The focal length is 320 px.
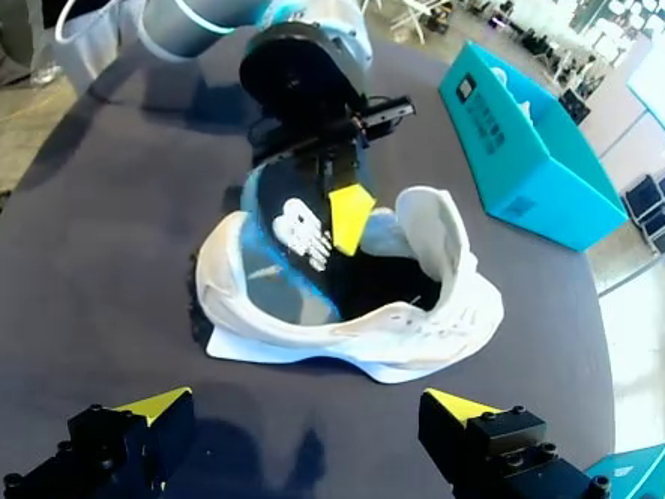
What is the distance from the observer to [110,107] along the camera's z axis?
0.335 metres

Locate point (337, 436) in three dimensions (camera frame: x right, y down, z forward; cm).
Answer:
(0.6, 15.5, 23.2)

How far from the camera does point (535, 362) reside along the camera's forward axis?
337 mm

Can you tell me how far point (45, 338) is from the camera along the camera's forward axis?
7.30 inches

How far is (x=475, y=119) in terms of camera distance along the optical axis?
1.582 feet

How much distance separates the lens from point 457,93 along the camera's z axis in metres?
0.539

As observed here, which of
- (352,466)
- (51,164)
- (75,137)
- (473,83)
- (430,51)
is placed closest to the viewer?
(352,466)

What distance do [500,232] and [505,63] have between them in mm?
420

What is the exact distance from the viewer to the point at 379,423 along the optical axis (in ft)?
0.812

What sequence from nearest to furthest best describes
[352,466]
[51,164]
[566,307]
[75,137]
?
1. [352,466]
2. [51,164]
3. [75,137]
4. [566,307]

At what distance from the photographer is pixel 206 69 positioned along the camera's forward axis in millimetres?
425

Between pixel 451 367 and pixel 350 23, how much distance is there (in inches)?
13.84

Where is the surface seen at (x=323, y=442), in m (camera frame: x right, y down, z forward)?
(-0.005, 0.158, 0.226)

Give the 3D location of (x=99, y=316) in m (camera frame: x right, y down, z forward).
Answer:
(-0.201, 0.054, 0.216)

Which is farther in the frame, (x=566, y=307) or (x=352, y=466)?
(x=566, y=307)

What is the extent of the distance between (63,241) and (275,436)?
0.911 ft

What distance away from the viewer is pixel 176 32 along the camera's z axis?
24.3 cm

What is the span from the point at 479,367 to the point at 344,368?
162 mm

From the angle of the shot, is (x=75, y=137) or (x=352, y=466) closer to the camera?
(x=352, y=466)

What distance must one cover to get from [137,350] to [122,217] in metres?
0.138

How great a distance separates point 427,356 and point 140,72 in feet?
1.838

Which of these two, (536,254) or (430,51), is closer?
(536,254)

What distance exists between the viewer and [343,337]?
0.186 meters
